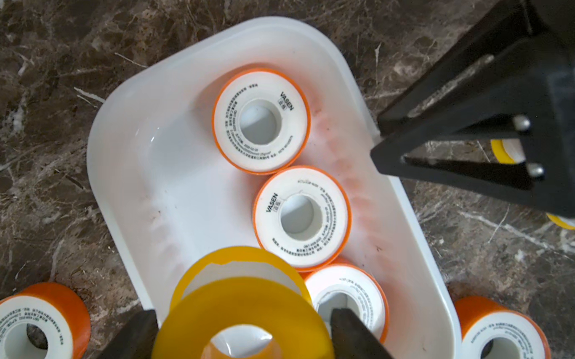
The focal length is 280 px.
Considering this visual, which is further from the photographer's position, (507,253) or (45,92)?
(507,253)

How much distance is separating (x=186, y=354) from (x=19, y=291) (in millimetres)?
215

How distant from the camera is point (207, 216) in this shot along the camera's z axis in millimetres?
221

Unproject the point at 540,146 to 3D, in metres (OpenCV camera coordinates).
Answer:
(0.093, -0.012, 0.122)

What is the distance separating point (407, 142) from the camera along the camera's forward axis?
150 millimetres

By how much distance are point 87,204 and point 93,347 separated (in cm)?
10.7

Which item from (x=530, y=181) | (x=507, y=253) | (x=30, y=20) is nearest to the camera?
(x=530, y=181)

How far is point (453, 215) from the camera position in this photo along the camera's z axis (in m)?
0.26

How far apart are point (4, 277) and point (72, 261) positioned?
5.4 cm

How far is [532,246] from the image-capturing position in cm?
27.7

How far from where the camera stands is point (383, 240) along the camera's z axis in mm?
212

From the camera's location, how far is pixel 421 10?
250 mm

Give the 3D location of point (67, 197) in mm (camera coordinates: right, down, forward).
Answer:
(-175, 14, 201)

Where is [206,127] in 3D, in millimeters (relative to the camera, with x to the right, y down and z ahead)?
(-66, -39, 217)

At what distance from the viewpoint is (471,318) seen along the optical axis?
245mm

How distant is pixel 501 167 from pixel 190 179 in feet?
0.61

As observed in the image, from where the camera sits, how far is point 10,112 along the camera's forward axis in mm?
189

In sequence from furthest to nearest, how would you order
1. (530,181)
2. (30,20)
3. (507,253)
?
(507,253), (30,20), (530,181)

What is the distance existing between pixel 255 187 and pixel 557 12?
0.579 ft

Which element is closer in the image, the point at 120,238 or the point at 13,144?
the point at 120,238

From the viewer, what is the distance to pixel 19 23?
0.19 metres

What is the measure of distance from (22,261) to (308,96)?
0.25m

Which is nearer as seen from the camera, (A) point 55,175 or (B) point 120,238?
(B) point 120,238
